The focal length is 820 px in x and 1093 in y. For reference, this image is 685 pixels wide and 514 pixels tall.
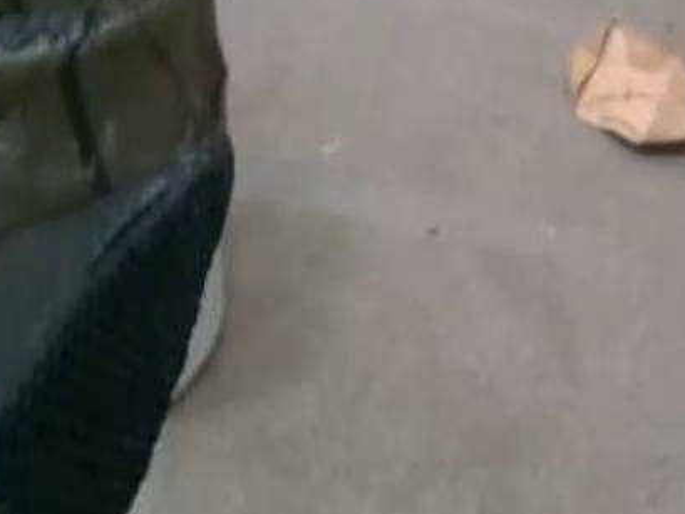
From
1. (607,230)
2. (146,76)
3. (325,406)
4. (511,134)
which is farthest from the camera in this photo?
(511,134)

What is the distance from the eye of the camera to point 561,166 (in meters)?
0.854

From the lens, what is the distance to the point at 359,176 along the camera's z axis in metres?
0.872

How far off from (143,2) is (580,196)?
0.455 m

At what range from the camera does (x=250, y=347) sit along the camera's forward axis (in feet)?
2.349

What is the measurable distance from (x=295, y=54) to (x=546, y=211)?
1.365 ft

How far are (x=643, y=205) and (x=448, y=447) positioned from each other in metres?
0.317

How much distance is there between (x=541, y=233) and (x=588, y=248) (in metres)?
0.048

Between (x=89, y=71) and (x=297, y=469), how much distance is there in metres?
0.249

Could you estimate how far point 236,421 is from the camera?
663 mm

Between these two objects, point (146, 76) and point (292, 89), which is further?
point (292, 89)

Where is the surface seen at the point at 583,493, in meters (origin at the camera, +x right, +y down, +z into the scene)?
(0.171, 0.127, 0.576)

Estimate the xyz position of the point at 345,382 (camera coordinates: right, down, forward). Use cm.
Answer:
(0.5, 7.4, 67.7)

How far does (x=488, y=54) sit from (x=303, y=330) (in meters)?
0.457

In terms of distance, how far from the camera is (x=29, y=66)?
1.724 feet

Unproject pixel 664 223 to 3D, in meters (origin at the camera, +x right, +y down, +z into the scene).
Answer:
(0.314, -0.023, 0.770)

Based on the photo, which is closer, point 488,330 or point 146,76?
point 146,76

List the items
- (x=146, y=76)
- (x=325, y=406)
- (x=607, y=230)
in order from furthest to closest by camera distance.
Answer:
(x=607, y=230)
(x=325, y=406)
(x=146, y=76)

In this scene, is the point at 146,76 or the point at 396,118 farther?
the point at 396,118

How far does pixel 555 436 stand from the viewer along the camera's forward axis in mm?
614

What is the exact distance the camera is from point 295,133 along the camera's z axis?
94.9 centimetres

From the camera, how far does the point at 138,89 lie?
1.846 feet

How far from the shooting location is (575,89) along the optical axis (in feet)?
3.132
